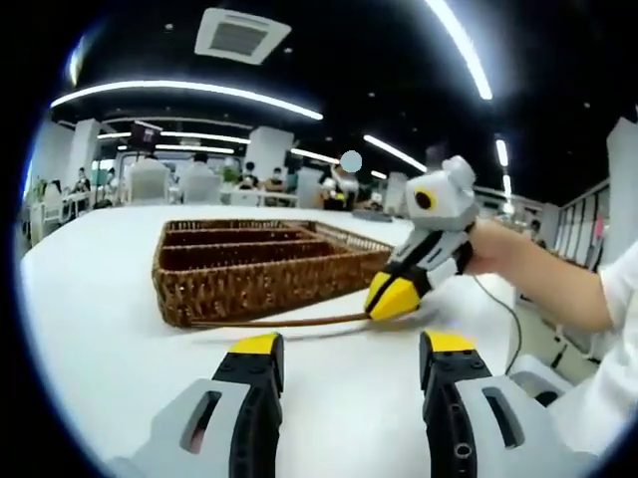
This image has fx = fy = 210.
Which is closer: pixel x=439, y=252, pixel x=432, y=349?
pixel x=432, y=349

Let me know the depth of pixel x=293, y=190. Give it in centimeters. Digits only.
281

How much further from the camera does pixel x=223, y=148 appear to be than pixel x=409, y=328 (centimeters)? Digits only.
354

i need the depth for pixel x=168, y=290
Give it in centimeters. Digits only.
12

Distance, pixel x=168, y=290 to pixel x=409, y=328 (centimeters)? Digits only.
23

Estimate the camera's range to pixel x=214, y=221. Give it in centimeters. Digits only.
35

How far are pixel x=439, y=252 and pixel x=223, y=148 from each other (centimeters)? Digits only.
491

